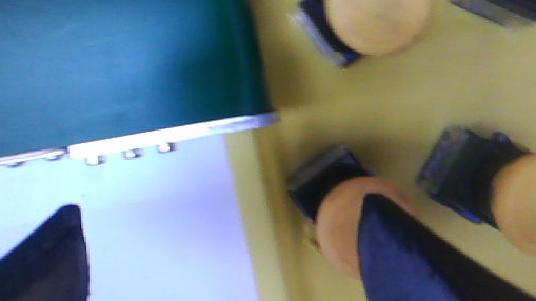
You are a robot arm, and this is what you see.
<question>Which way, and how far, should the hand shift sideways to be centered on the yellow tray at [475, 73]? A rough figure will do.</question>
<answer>Right 132 mm.</answer>
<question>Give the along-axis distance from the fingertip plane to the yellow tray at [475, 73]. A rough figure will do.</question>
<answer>156 mm.</answer>
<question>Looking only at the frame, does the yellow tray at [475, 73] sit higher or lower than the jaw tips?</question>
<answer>Higher.</answer>
